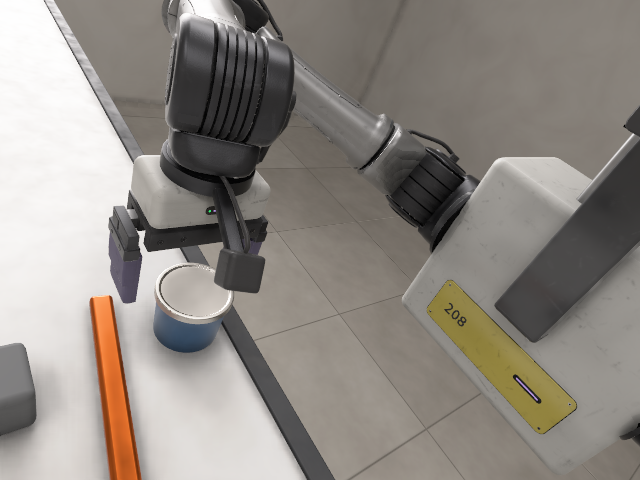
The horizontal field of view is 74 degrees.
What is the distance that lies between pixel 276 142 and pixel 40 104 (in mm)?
2311

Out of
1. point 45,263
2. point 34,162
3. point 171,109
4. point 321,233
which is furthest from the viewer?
point 321,233

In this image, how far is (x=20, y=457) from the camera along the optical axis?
16.30 inches

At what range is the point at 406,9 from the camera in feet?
11.498

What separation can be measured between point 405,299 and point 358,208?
7.179 ft

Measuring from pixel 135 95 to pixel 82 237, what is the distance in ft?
8.239

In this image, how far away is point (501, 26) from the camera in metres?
2.932

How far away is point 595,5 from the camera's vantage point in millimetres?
2502

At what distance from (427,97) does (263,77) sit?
3.473m

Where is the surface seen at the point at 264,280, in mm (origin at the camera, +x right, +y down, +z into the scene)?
(-257, 188, 1976)

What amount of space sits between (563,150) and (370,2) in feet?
6.044

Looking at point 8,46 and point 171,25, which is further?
point 8,46

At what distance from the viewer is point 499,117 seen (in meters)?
3.017

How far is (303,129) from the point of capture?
3.515 metres

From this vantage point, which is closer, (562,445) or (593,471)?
(562,445)

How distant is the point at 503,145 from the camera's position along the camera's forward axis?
9.905 ft

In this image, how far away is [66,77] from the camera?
1.017 m

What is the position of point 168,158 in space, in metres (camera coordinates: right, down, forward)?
(-0.106, -0.057, 0.299)

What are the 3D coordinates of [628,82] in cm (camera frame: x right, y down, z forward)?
(175.6, -89.6, 242.5)

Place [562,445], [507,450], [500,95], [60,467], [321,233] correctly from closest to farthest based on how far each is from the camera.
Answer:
[60,467]
[562,445]
[507,450]
[321,233]
[500,95]

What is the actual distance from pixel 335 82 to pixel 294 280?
2.274 metres

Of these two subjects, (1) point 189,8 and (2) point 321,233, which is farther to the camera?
(2) point 321,233

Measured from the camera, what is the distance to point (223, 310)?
0.541 m
